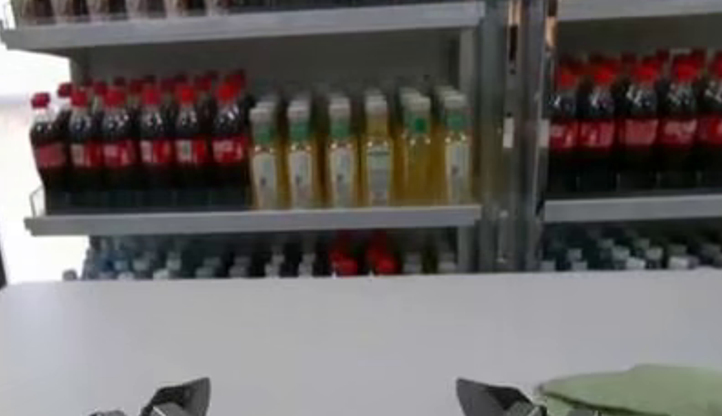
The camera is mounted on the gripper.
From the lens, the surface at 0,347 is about forty-eight centimetres away.
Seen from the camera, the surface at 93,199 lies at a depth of one hundred fifteen centimetres.
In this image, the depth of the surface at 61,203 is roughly one hundred fifteen centimetres.
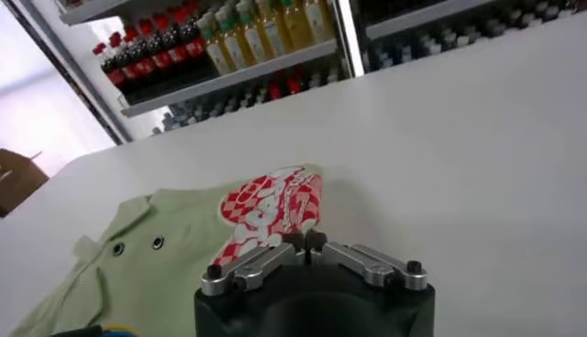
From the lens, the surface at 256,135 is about forty-six centimetres away.
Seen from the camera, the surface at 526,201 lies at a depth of twenty-three centimetres.
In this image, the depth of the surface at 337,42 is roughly ninety-nine centimetres.
